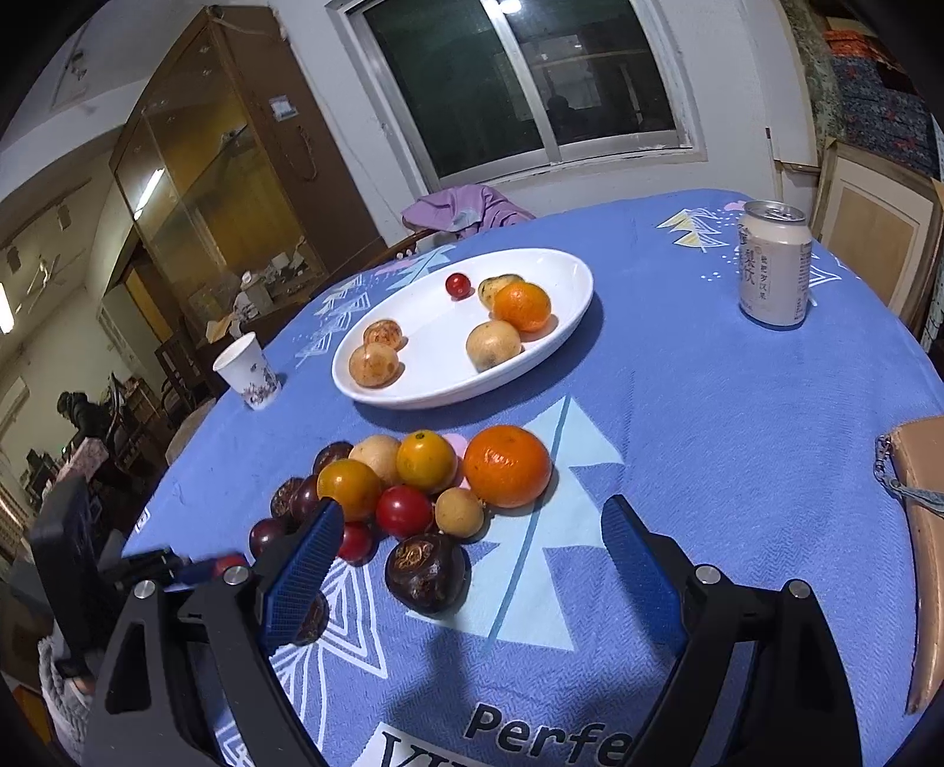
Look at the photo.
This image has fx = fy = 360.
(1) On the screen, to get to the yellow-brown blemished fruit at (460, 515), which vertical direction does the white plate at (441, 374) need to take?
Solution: down
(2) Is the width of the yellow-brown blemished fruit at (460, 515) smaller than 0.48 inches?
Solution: no
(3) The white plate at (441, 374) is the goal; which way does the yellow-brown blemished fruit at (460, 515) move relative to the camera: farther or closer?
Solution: farther
